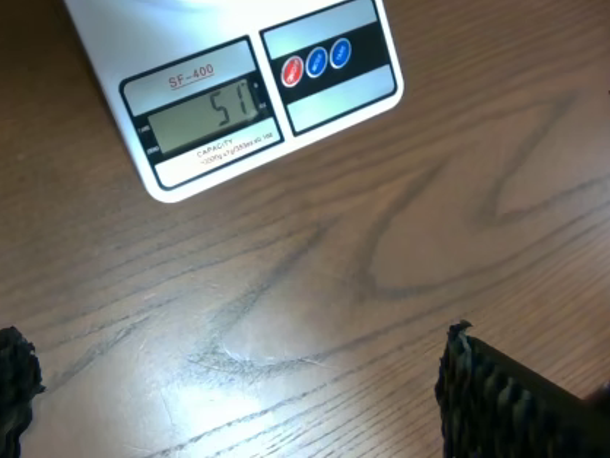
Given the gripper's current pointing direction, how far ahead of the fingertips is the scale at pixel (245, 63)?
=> 165 mm
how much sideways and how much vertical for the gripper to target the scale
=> Right 2 mm, up 28 mm
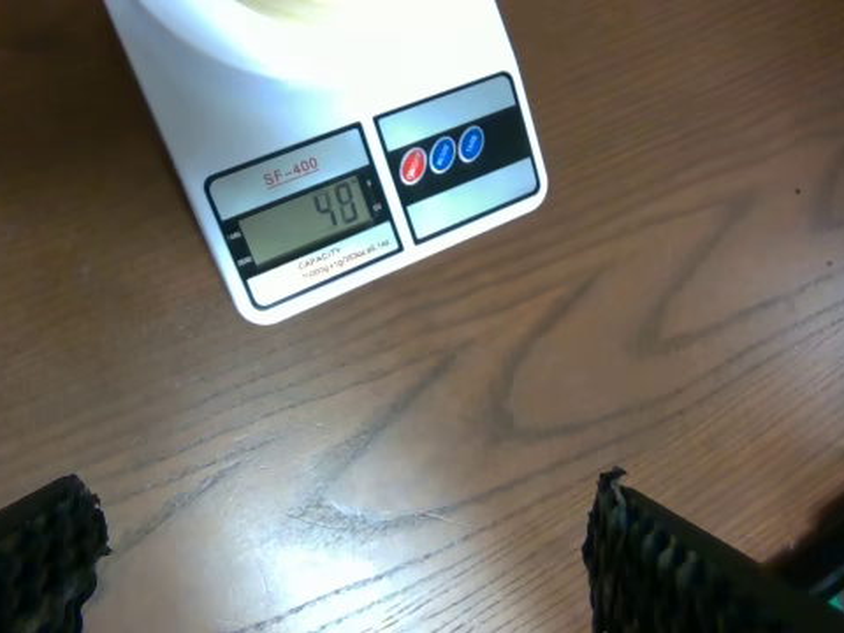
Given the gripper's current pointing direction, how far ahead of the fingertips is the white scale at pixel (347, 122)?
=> 167 mm
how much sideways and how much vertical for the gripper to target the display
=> Left 8 mm, up 9 mm
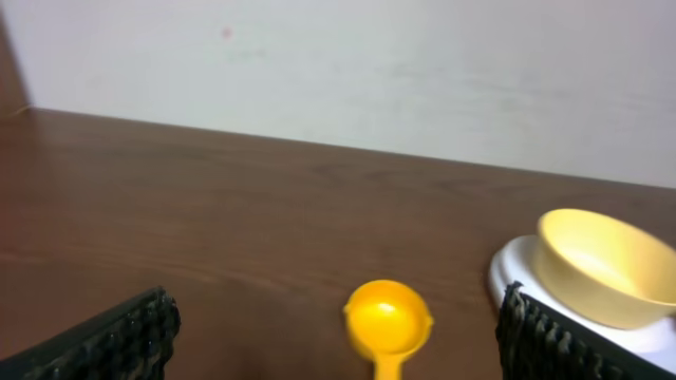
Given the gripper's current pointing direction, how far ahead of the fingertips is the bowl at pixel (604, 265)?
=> 187 mm
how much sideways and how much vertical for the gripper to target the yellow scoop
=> Right 41 mm, down 158 mm
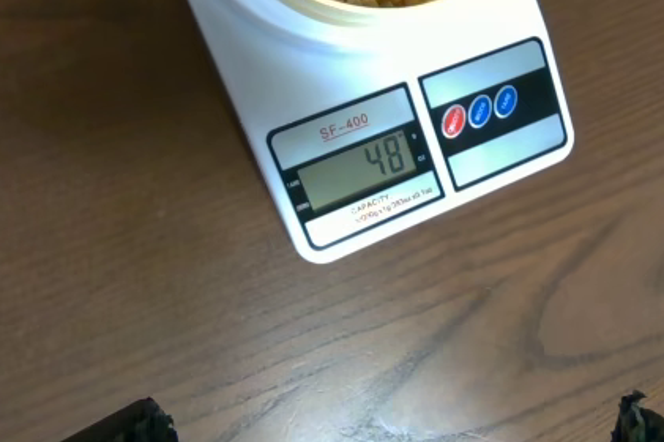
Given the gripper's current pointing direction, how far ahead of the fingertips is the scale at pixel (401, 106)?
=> 165 mm
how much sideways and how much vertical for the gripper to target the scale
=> Right 2 mm, up 31 mm
